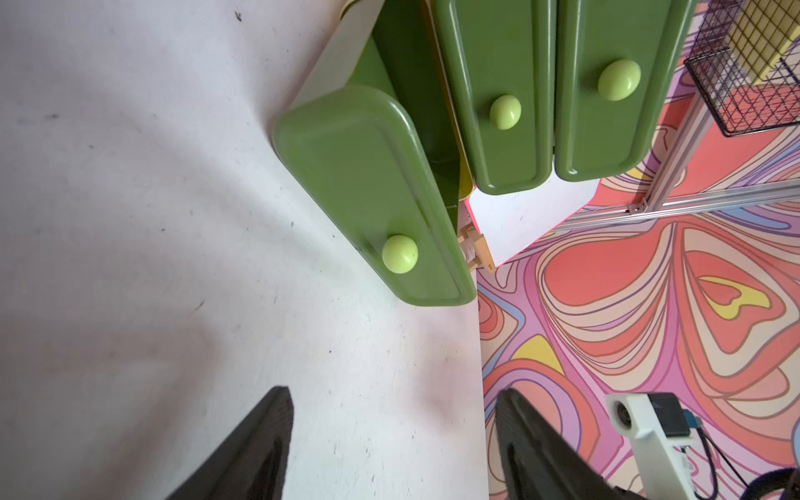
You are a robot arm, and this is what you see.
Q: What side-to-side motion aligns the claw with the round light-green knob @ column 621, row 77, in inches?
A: right by 5.8in
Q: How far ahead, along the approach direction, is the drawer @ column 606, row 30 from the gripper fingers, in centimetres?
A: 15.4cm
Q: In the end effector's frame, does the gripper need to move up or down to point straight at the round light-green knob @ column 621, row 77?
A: up
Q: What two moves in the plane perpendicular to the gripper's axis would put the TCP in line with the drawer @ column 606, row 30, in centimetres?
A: right by 13.1cm; up by 12.3cm
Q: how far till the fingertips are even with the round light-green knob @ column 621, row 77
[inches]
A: 6.0in
